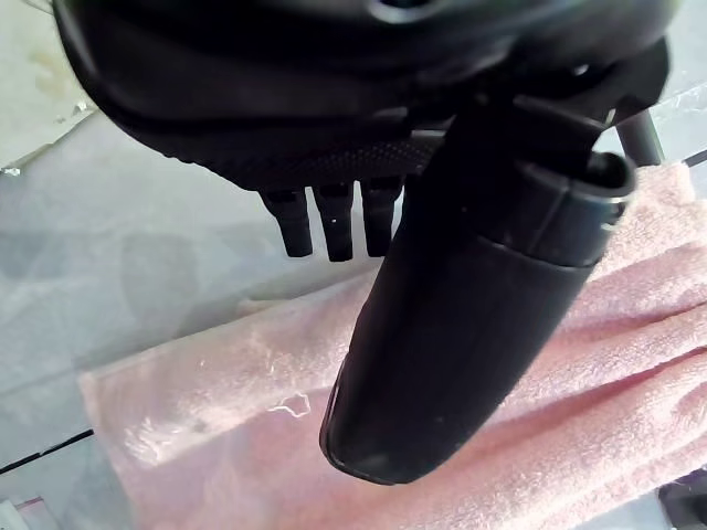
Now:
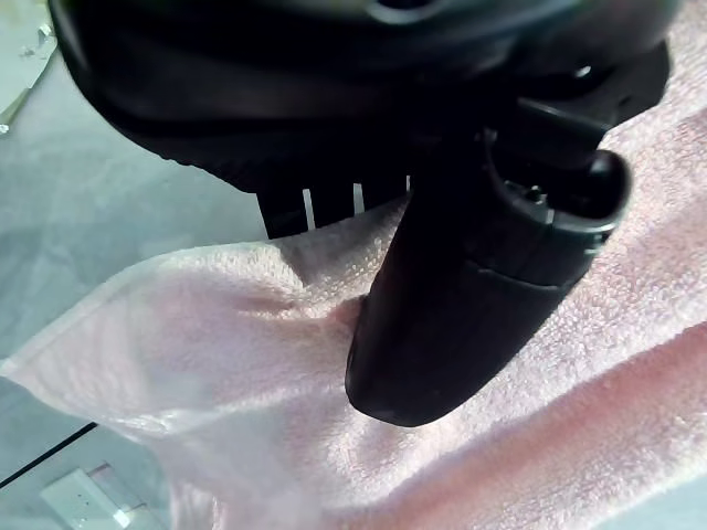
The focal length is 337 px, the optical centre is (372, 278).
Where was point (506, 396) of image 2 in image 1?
hidden
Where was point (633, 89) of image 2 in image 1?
on the gripper
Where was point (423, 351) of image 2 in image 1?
on the gripper
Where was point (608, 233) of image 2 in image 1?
on the gripper
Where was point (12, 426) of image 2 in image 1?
out of view
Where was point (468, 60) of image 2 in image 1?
on the gripper
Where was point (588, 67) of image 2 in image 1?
on the gripper
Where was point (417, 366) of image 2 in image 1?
on the gripper
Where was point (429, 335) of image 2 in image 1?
on the gripper
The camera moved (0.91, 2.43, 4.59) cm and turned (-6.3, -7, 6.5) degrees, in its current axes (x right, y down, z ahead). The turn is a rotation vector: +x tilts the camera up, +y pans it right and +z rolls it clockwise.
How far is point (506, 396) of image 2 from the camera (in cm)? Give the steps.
Same point in image 1: hidden, so can't triangulate
Estimated depth ≈ 11.7 cm
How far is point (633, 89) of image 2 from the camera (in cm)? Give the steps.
Same point in image 1: it moves with the camera, so can't triangulate
Estimated depth ≈ 5.1 cm
